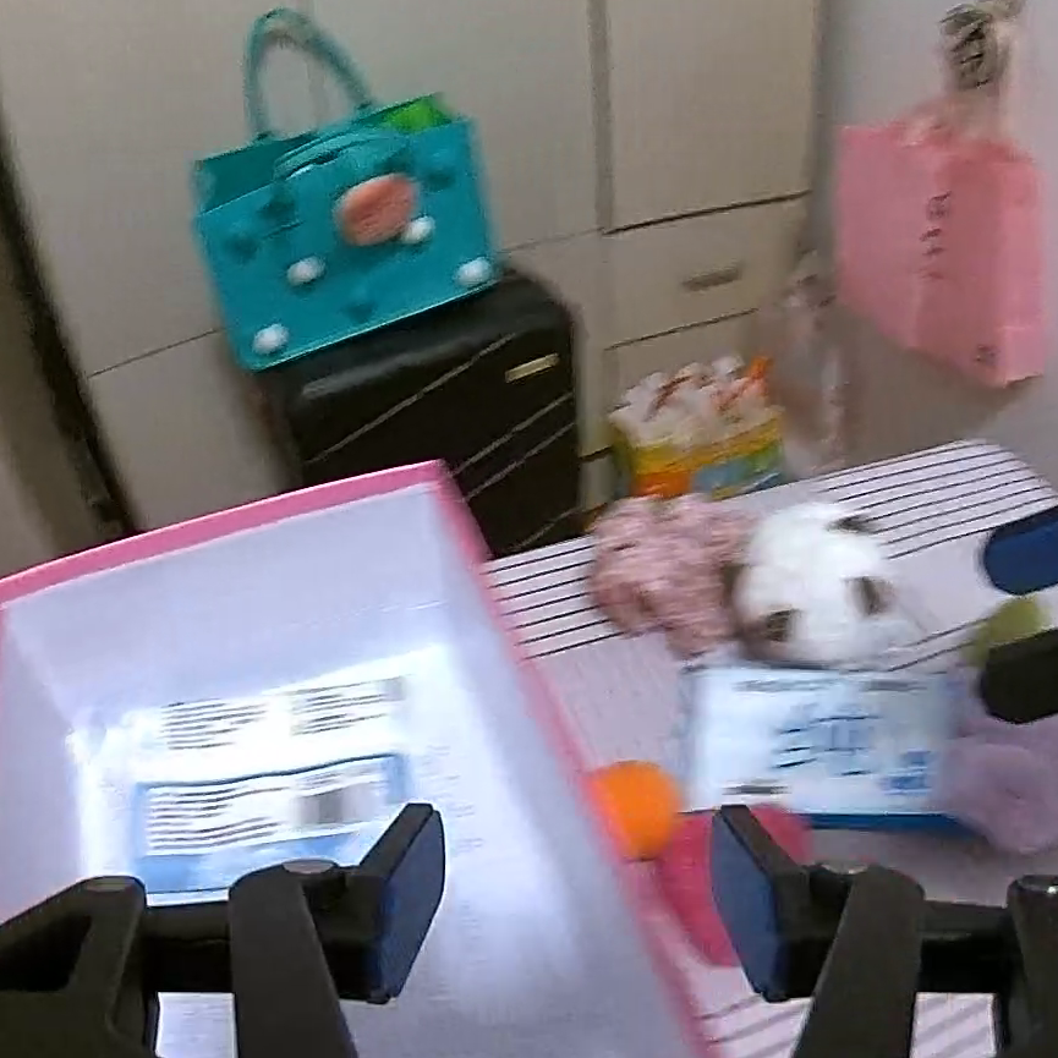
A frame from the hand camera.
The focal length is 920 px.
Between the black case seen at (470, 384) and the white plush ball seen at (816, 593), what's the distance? 65.7 centimeters
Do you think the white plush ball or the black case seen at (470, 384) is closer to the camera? The white plush ball
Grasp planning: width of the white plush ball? 7.9 centimeters
